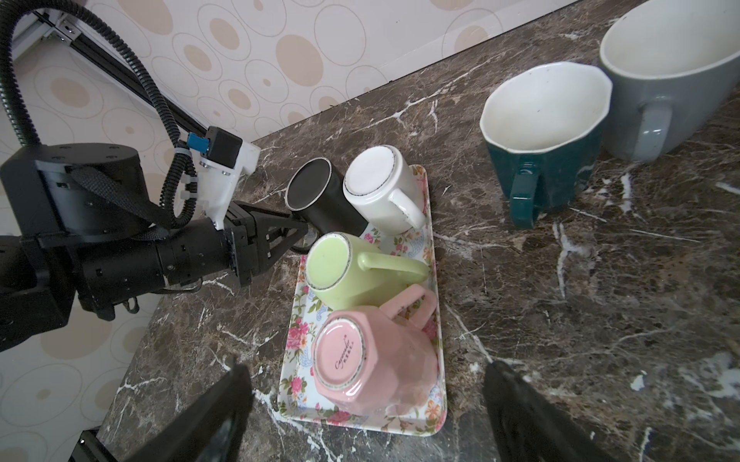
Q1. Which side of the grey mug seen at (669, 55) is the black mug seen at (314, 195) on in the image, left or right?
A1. left

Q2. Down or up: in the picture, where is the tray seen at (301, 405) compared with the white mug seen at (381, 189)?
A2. down

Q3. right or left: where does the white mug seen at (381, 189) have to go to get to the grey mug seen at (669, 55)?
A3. right

